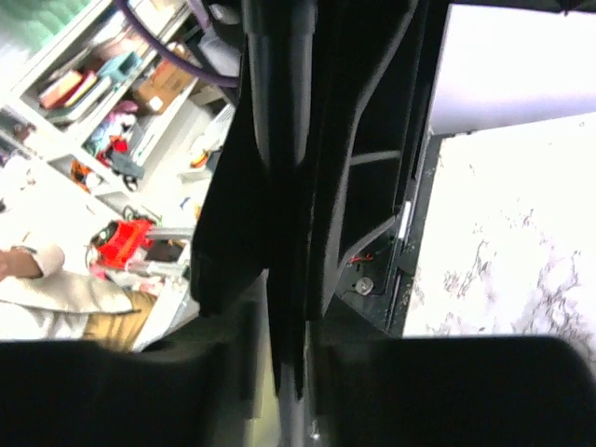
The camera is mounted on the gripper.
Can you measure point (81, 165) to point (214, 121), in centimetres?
roughly 94.8 centimetres
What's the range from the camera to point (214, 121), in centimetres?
Roughly 264.5 centimetres.
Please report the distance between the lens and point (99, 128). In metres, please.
I'd estimate 1.971 metres.
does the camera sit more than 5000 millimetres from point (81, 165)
no
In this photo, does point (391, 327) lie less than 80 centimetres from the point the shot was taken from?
yes
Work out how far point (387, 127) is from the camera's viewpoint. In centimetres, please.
Close to 11.7 centimetres.
